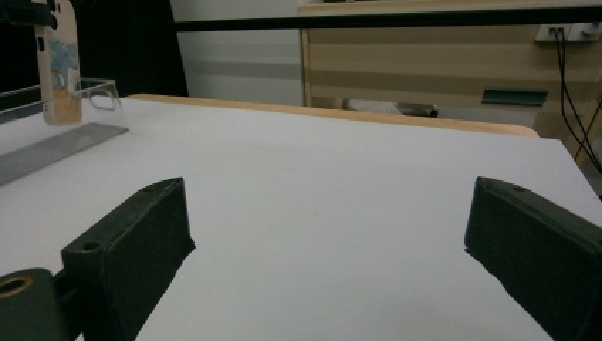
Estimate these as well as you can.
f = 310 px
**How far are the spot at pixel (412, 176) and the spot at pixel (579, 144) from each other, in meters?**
1.372

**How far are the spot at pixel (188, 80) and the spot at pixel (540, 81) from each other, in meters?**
1.738

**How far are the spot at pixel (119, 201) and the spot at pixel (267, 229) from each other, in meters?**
0.154

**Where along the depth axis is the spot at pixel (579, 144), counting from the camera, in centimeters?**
122.7

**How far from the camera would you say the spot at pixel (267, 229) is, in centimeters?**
24.8

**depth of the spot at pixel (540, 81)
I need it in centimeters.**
118.8

